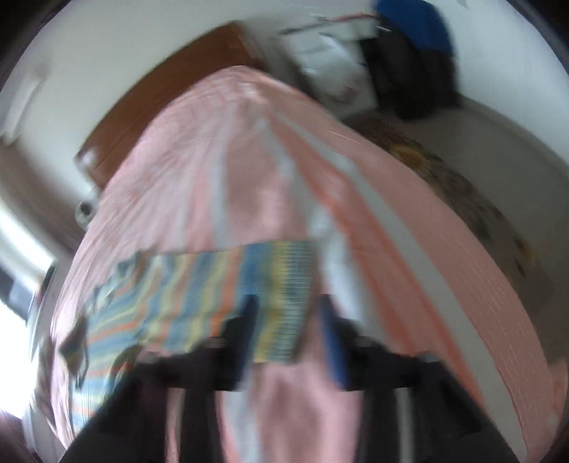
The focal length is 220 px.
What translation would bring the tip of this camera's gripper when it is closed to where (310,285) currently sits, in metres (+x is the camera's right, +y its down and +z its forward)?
(0.017, -0.004, 0.042)

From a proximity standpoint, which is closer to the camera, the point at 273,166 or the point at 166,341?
the point at 166,341

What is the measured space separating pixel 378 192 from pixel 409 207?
0.134 feet

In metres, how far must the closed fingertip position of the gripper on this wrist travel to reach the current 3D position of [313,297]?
0.04

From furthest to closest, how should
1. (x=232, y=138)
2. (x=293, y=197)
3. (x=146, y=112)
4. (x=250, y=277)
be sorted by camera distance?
(x=146, y=112) > (x=232, y=138) > (x=293, y=197) > (x=250, y=277)

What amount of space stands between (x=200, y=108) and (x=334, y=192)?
1.22 m

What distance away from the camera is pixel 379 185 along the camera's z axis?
9.48 inches

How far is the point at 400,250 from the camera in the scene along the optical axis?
6.74 inches

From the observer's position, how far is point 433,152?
0.88 meters

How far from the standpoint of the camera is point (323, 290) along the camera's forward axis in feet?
0.54

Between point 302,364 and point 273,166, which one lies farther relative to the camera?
point 273,166

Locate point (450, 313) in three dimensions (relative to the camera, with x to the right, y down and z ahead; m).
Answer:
(0.118, 0.050, 0.122)

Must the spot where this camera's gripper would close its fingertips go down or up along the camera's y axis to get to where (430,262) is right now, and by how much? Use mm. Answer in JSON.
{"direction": "up", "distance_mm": 21}

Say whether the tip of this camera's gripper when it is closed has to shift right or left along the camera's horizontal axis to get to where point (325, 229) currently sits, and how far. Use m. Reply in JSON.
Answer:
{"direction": "right", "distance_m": 0.034}

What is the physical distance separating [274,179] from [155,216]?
13.02 inches

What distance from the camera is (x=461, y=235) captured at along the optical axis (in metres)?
0.17

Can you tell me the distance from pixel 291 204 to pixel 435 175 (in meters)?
0.90

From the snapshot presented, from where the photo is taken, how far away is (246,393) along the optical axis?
14.0 centimetres

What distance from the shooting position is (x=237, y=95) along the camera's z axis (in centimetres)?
96.8

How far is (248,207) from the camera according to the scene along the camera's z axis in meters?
0.27

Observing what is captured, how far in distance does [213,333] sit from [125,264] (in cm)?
33.0

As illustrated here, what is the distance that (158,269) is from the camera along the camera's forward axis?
297 mm

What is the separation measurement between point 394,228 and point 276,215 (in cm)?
12.5

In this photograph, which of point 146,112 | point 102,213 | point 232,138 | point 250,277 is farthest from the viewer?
point 146,112

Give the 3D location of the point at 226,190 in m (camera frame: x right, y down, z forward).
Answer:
(-0.090, -0.079, 0.306)

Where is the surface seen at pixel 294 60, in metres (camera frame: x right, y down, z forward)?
(0.043, -1.221, 1.069)

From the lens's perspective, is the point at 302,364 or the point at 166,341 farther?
the point at 166,341
